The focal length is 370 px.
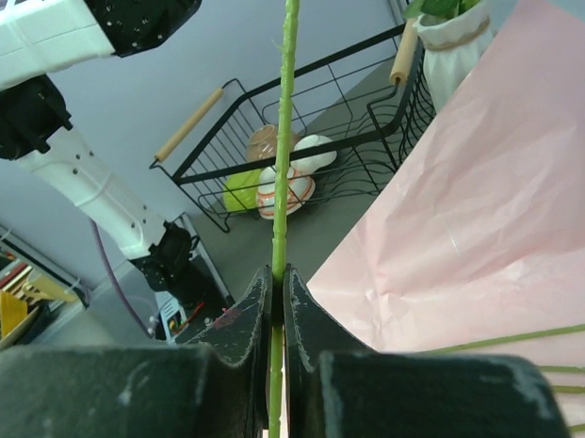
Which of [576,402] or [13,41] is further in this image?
[13,41]

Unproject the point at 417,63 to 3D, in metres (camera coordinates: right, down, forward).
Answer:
(0.153, -0.190, 0.453)

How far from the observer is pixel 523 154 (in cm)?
37.2

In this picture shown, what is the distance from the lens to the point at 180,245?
0.572 m

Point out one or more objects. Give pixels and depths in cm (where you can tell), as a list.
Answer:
- white vase (450, 43): 35.5 cm
- green flower stem (285, 137)

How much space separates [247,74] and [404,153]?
0.417m

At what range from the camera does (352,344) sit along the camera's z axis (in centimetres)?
7.6

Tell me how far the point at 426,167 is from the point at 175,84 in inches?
23.06

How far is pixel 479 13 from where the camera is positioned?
341 mm

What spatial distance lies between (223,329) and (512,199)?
386mm

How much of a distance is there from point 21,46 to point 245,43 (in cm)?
54.6

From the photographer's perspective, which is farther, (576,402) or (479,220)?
(479,220)

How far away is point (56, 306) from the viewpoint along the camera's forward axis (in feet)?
2.924

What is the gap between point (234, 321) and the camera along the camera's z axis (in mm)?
89

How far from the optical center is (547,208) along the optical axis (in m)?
0.374

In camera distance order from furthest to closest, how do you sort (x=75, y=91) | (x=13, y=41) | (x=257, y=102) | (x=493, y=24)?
(x=257, y=102) → (x=75, y=91) → (x=493, y=24) → (x=13, y=41)

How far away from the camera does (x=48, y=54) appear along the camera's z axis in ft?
1.057

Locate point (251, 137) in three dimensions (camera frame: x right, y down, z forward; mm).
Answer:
(-88, -175, 802)
